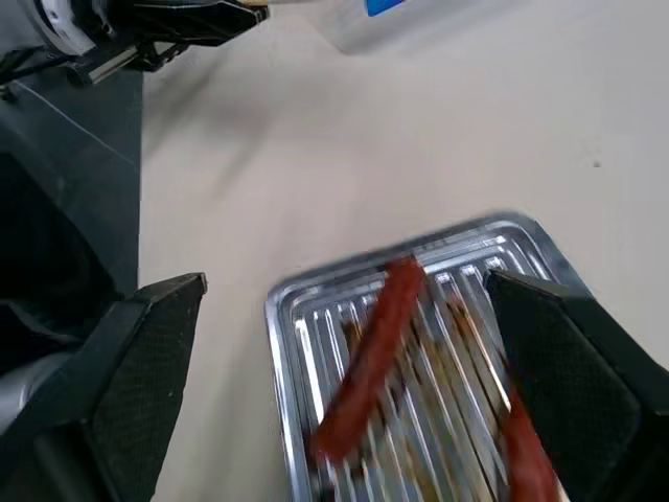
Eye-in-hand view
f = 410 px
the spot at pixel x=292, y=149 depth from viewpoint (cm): 27.1
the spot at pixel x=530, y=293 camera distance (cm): 8.3
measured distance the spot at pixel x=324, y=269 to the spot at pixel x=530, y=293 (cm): 13.4
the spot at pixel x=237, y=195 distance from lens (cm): 26.0
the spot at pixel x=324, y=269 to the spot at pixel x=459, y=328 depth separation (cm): 2.8
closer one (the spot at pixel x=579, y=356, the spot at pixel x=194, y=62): spot at pixel x=579, y=356
